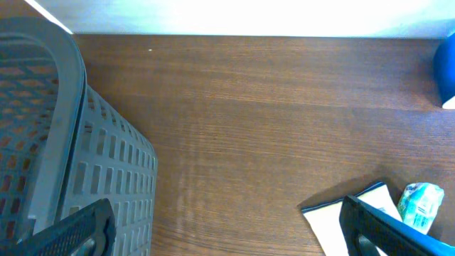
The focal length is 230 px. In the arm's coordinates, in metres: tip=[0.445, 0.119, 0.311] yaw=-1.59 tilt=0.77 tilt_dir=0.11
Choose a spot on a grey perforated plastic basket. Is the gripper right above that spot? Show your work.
Grey perforated plastic basket: pixel (47, 98)
Where the gripper would land: (248, 203)
Offset right in the image ≈ -0.307 m
Offset up in the image ≈ 0.152 m
Image right, in the arm's axes = (cos(yaw), sin(yaw)) = (cos(-1.59), sin(-1.59)) = (-0.019, -1.000)
Image up, in the arm's axes = (-sin(yaw), cos(yaw)) = (1.000, -0.019)
Move = offset right · image right + offset up · image up = -0.307 · (-0.019, -1.000) + 0.152 · (1.000, -0.019) = (0.158, 0.304) m
New position = tip + move = (0.445, 0.119) + (0.158, 0.304) = (0.603, 0.423) m
Distance to move = √(0.158² + 0.304²) = 0.343 m
Lined up (within 0.02 m)? 0.343 ≥ 0.02, so no
